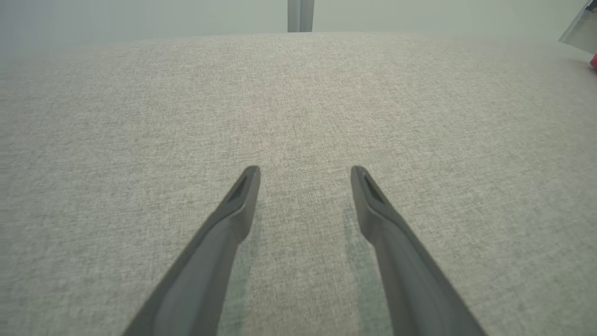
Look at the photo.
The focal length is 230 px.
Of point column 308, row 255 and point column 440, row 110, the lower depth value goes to point column 308, row 255.
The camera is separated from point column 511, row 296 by 94 mm.
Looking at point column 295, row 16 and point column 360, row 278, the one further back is point column 295, row 16.
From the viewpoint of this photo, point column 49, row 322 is 78 mm away.
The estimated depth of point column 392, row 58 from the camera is 229 mm.
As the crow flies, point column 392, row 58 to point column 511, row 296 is 211 mm.
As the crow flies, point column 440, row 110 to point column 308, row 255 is 149 mm.
